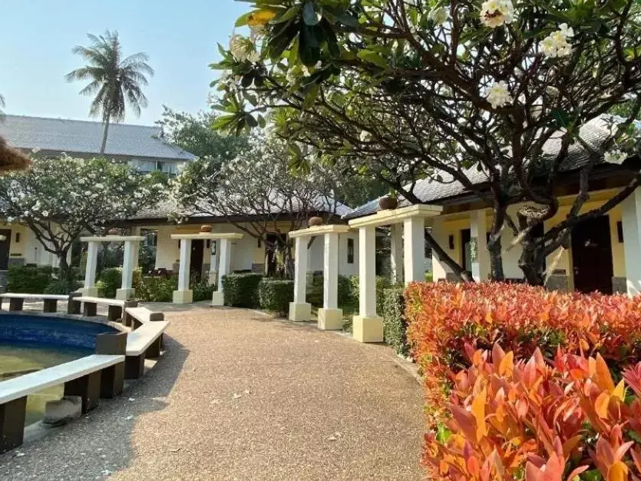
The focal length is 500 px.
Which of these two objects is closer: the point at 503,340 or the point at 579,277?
the point at 503,340

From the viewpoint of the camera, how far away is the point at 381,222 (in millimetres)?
9153

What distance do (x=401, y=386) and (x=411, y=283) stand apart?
1.81 metres

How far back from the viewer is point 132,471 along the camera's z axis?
12.5 feet

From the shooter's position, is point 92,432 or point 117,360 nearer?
point 92,432

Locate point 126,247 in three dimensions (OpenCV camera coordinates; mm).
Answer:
(-6361, 153, 16959)

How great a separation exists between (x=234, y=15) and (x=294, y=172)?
14.0ft

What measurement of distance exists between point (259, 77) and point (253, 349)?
15.2 feet

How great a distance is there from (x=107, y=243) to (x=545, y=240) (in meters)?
21.6

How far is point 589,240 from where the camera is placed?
1112 cm

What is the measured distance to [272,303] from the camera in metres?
14.1

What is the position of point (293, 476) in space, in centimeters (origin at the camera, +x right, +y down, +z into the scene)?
(-18, 164, 368)

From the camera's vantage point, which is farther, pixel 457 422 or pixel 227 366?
pixel 227 366

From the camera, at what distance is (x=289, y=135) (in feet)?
24.8

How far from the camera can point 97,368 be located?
5373 millimetres

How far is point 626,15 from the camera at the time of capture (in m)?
4.24

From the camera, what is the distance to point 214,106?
21.6 ft

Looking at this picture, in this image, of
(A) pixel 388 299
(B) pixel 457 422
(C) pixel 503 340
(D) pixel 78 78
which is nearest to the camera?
(B) pixel 457 422

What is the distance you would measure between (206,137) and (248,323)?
14750 millimetres

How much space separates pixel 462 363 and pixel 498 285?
282cm

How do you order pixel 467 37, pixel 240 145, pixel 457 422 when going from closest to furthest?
pixel 457 422 < pixel 467 37 < pixel 240 145

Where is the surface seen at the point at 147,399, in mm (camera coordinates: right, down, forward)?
(-1854, 1700, 5688)

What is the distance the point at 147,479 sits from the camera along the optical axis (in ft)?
12.0
